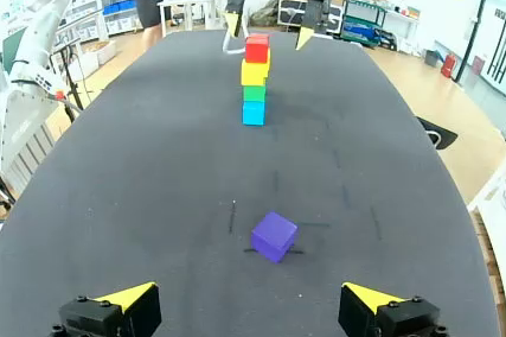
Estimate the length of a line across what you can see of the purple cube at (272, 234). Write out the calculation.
Physical span ≈ 3.4 cm
Opposite edges: (258, 224), (290, 248)
Span in pixels = √((290 − 258)² + (248 − 224)²) = 40 px
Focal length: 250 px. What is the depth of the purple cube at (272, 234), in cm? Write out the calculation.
Depth = focal length × physical span ÷ span in pixels = 250 × 3.4 ÷ 40 = 21.2 cm
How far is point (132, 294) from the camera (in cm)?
8.0
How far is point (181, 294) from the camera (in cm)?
20.5
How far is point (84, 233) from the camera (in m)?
0.236
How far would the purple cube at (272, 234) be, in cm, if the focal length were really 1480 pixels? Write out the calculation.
Depth = focal length × physical span ÷ span in pixels = 1480 × 3.4 ÷ 40 = 125.8 cm
